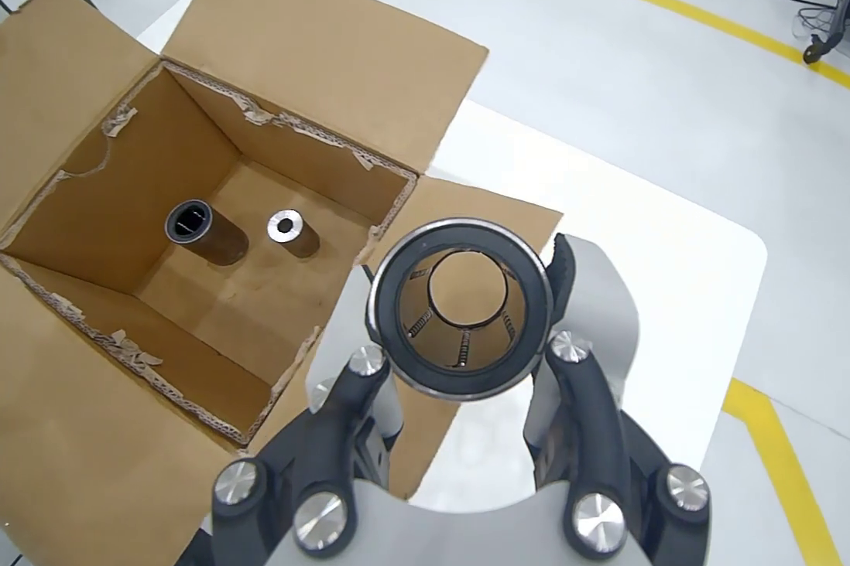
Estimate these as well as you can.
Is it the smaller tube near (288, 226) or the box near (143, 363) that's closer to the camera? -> the box
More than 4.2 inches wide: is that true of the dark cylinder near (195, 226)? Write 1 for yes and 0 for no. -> 0
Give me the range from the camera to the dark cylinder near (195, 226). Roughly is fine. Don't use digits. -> sixteen inches
